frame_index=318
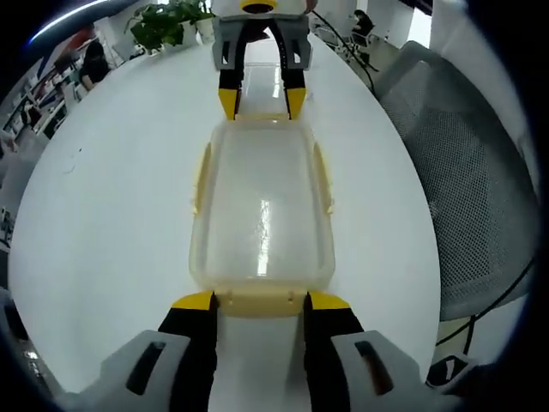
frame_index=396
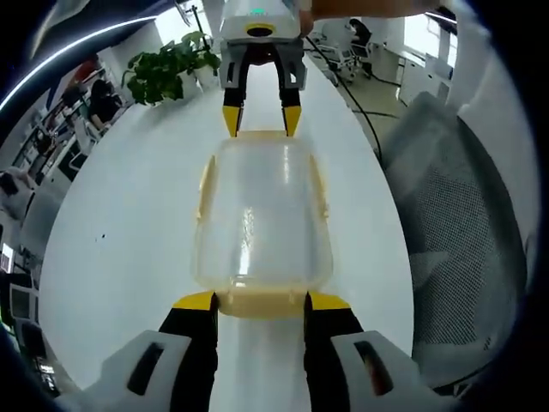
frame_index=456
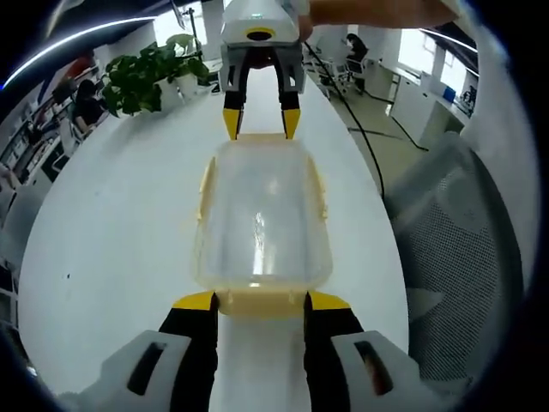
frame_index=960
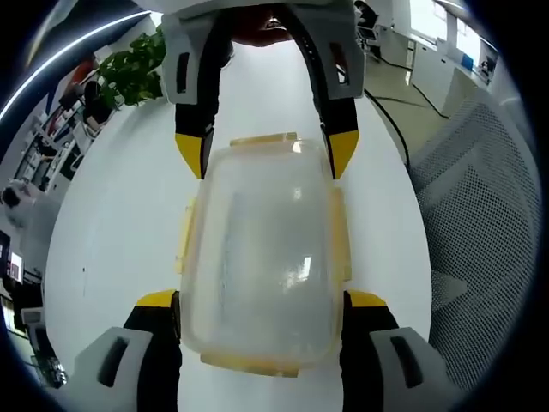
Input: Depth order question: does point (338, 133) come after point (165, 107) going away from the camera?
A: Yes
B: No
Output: B
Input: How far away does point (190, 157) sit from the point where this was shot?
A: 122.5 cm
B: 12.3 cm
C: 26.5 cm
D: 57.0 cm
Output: B
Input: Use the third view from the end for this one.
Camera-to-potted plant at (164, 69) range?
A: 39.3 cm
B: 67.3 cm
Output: A
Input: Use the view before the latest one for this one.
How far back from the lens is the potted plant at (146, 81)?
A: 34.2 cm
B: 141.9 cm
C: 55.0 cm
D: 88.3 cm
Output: A
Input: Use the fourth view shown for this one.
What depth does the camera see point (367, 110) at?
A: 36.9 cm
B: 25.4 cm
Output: B
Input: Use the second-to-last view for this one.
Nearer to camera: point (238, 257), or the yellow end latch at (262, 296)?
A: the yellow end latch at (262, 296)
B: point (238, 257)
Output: A
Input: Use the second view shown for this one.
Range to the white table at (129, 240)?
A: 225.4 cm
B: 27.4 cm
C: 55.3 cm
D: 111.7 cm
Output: B
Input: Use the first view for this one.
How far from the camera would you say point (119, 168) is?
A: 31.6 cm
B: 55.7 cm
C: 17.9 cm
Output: C
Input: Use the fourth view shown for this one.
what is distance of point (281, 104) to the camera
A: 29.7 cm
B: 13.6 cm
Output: A
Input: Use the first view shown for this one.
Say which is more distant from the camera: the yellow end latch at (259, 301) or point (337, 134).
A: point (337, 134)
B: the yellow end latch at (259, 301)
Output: A
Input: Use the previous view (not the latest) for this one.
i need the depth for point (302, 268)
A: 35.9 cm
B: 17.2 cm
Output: B
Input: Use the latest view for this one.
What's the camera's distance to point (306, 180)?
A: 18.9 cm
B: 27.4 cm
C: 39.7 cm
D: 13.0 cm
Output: A
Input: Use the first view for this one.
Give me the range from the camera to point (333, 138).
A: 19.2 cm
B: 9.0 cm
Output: A
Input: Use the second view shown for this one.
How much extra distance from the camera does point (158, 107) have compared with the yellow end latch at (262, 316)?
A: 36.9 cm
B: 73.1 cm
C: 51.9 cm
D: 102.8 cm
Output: C
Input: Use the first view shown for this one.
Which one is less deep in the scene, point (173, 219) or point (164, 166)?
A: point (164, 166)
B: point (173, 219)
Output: B
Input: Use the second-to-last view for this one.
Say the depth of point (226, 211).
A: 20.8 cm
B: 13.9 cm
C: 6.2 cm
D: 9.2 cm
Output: A
